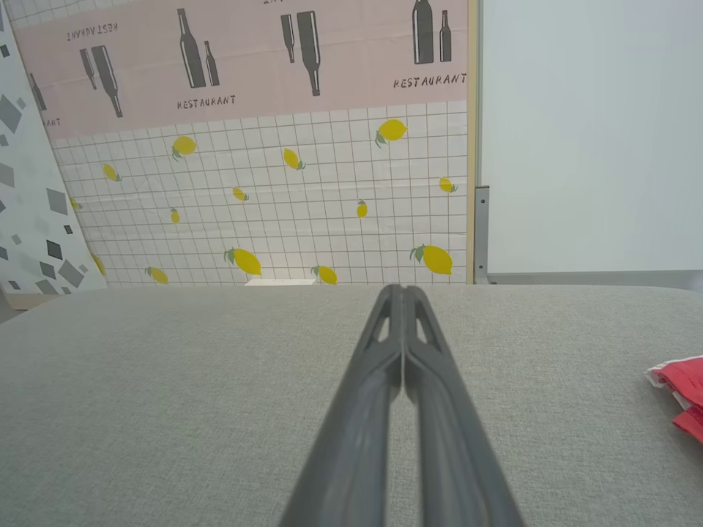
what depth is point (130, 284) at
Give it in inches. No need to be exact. About 51 inches.
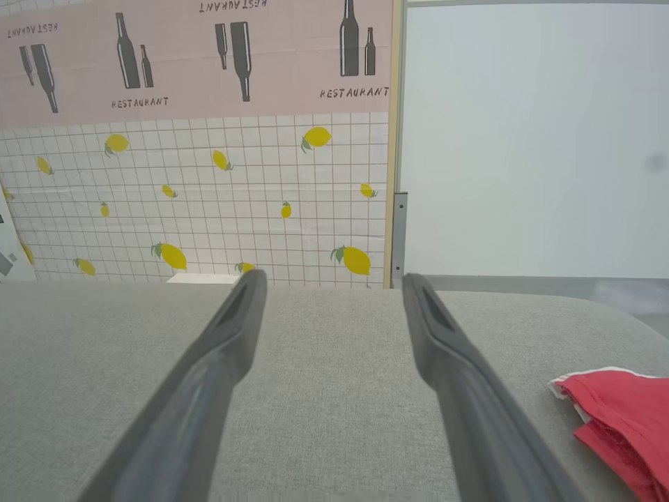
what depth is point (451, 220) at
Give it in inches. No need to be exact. About 43 inches.
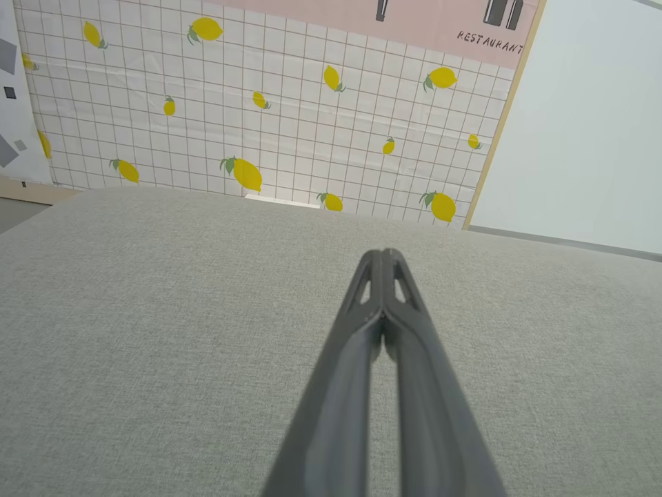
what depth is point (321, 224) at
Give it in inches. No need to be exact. About 17 inches.
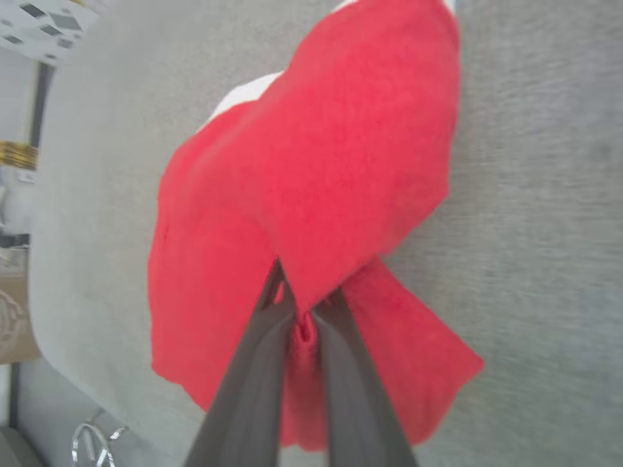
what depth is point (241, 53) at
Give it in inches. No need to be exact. About 8 inches.
